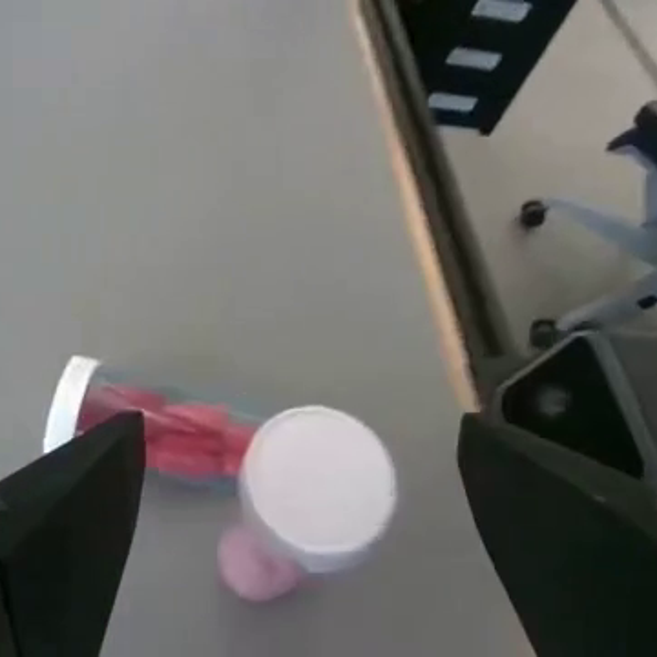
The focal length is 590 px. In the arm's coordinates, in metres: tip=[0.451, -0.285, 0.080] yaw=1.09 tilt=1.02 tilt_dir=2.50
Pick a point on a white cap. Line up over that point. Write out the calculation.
White cap: at (312, 490)
Going straight down, the gripper lands at: (306, 437)
Offset right in the picture ≈ -0.002 m
Offset up in the picture ≈ -0.012 m
Picture right, in the arm's axes = (cos(yaw), sin(yaw)) = (cos(1.09), sin(1.09)) = (0.462, 0.887)
Picture up, in the arm's axes = (-sin(yaw), cos(yaw)) = (-0.887, 0.462)
Move = offset right × picture right + offset up × picture up = -0.002 × (0.462, 0.887) + (-0.012) × (-0.887, 0.462) = (0.010, -0.007) m
Goal = tip + move = (0.451, -0.285) + (0.010, -0.007) = (0.461, -0.292) m
Distance to move = √(0.010² + (-0.007)²) = 0.012 m
Lined up to begin with (within 0.02 m)? 0.012 < 0.02, so yes
